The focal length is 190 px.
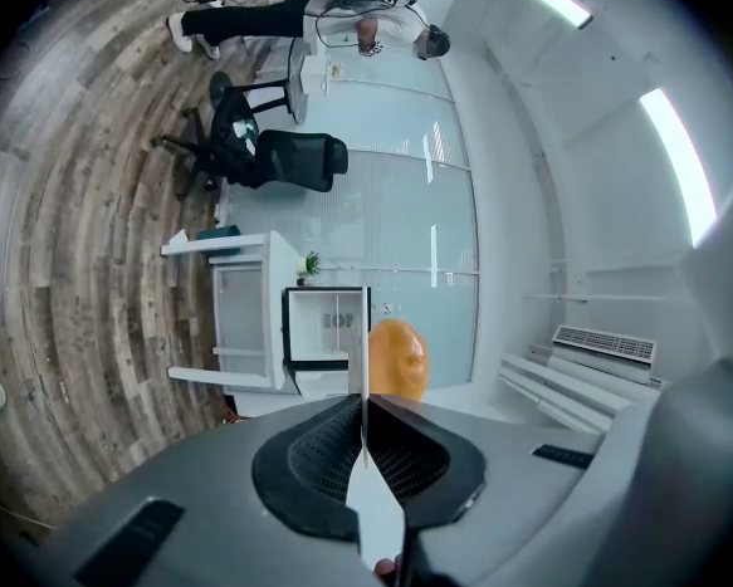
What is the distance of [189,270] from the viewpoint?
1004mm

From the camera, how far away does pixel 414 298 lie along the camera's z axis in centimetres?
153.4

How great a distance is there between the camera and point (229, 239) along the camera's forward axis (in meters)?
0.805

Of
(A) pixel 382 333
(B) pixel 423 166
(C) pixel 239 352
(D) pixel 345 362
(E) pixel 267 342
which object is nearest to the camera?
(A) pixel 382 333

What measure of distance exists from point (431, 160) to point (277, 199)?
4.631 ft

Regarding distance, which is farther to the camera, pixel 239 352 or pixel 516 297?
pixel 516 297

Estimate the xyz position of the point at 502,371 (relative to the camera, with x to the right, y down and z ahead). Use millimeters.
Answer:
(1390, 784, 1612)

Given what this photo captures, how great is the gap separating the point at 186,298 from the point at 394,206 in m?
1.686

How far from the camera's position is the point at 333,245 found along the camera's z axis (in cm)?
143.4

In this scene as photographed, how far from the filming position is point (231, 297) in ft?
4.337

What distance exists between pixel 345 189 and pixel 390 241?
22.39 inches

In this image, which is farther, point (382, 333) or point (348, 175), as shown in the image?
point (348, 175)

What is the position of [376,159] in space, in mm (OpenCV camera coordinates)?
(90, -1166, 1454)

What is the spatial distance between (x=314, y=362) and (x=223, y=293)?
1020mm

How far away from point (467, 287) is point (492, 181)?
116.9 centimetres

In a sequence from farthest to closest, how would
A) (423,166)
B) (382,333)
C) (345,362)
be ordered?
1. (423,166)
2. (345,362)
3. (382,333)

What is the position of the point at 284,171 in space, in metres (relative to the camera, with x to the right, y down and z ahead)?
(-0.538, -0.818, 1.086)

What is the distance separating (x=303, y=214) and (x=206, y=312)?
3.525ft

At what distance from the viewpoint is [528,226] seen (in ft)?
5.456

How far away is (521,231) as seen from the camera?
1651 mm

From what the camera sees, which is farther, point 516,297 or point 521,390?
point 516,297

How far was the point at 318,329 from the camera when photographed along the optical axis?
1118 mm

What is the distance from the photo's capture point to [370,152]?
56.89 inches
